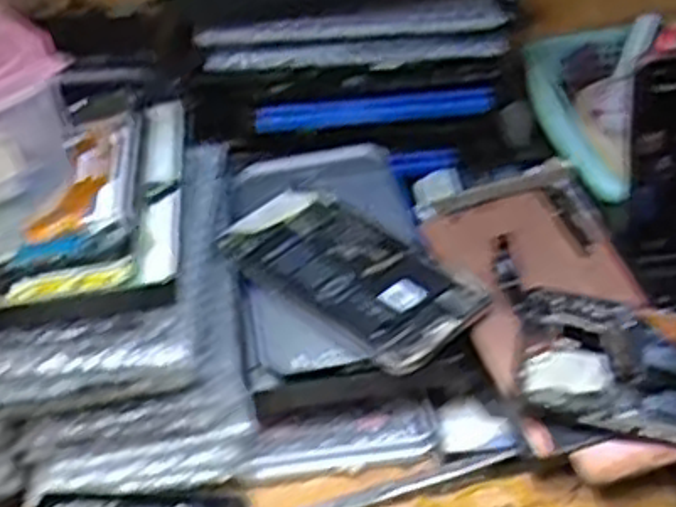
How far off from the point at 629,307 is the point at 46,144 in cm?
28.5

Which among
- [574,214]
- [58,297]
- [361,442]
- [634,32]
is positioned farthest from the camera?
[634,32]

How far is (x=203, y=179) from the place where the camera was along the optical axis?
0.517 metres

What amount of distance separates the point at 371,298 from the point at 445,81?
159 millimetres

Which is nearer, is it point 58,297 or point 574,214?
point 58,297

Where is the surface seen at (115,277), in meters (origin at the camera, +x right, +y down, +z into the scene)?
(-0.092, 0.010, 0.405)

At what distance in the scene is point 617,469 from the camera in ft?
1.422

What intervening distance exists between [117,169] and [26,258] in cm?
6.6

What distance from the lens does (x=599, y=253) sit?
0.507m

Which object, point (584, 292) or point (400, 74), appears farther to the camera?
point (400, 74)

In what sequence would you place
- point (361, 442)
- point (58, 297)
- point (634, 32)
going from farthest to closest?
1. point (634, 32)
2. point (361, 442)
3. point (58, 297)

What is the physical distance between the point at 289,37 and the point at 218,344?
0.600 feet

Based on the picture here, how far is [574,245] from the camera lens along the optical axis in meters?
0.509

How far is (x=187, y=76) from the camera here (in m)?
0.559

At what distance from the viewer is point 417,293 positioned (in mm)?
484

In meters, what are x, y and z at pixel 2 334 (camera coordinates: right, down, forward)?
(-0.137, 0.033, 0.401)

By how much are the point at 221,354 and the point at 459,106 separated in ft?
0.717

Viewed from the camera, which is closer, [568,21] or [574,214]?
[574,214]

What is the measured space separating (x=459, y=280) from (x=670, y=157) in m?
0.126

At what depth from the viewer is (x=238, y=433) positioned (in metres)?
0.450

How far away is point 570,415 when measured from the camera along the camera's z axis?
435mm

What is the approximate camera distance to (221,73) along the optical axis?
55.1 centimetres

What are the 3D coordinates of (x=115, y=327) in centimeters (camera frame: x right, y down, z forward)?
(-9.2, 3.1, 40.5)
